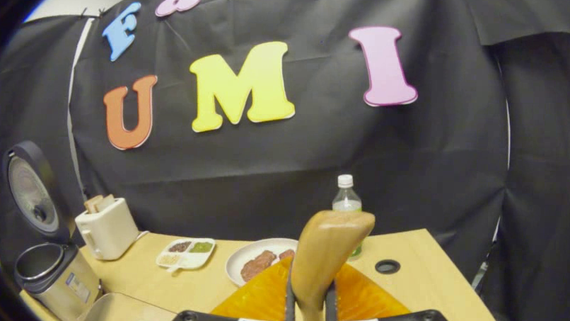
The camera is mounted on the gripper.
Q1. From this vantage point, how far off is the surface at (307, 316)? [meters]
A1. 0.091 m

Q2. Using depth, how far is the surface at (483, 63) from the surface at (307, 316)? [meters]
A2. 0.951 m

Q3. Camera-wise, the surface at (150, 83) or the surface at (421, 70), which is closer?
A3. the surface at (421, 70)

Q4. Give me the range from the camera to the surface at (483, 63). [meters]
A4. 0.510 m

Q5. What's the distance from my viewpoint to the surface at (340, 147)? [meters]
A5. 0.682 m

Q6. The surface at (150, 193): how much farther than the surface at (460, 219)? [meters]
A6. 0.137 m

